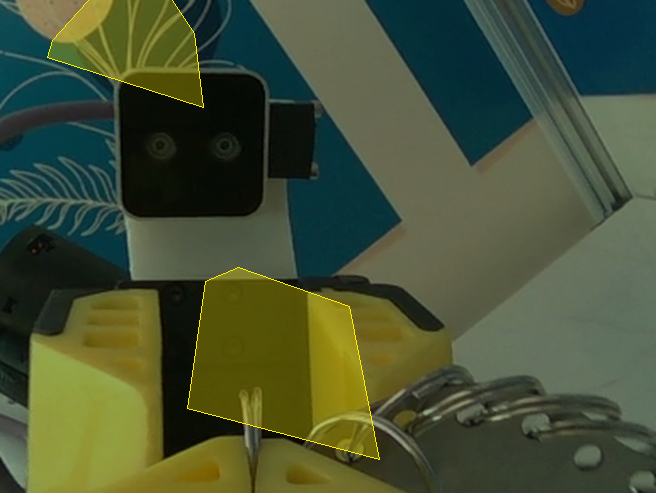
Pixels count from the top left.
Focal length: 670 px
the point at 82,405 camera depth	0.11 m.
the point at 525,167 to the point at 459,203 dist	0.10 m.
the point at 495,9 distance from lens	0.78 m.
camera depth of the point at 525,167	0.85 m.
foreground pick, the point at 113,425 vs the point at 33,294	The point at 113,425.
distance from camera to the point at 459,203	0.84 m.
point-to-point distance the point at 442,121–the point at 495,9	0.14 m.
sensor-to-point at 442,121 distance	0.81 m.
